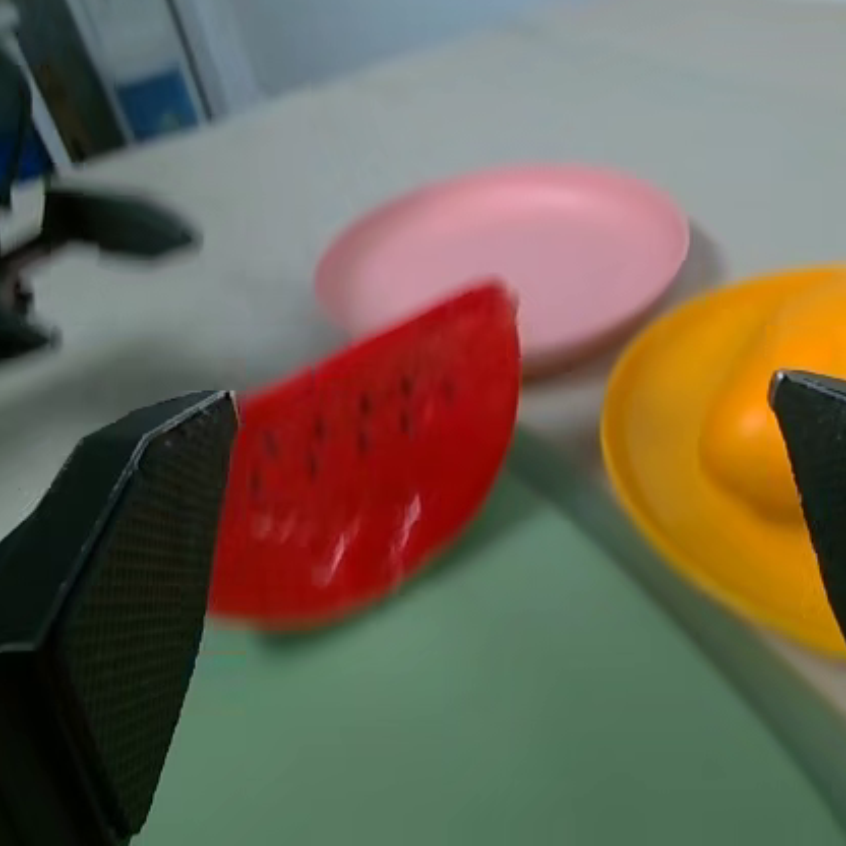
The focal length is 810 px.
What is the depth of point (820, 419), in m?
0.091
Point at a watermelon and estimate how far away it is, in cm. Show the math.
Pixel: (367, 460)
Edge pixels: (318, 366), (416, 570)
Span in the image = sqrt((416 - 318)^2 + (570 - 366)^2) = 226 px
Actual span ≈ 7.5 cm
Distance from the camera = focal length * actual span / span in the image = 810 * 7.5 / 226 = 26.9 cm
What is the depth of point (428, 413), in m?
0.267
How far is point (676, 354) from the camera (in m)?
0.319
